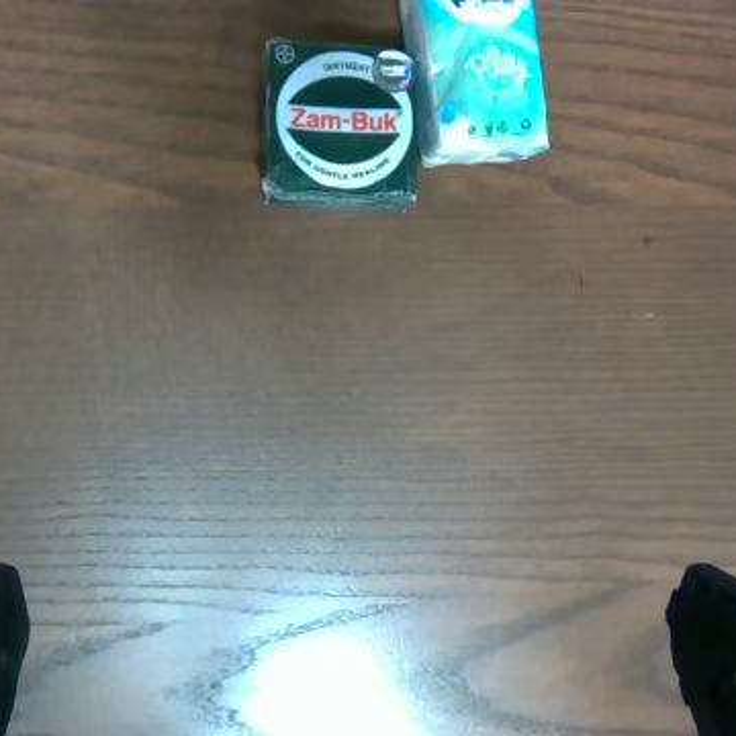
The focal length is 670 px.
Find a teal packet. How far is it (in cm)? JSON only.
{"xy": [473, 37], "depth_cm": 26.7}
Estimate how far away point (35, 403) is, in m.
0.281
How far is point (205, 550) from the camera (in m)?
0.292
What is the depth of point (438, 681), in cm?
30.7
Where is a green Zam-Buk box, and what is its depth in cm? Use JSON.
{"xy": [342, 131], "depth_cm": 27.0}
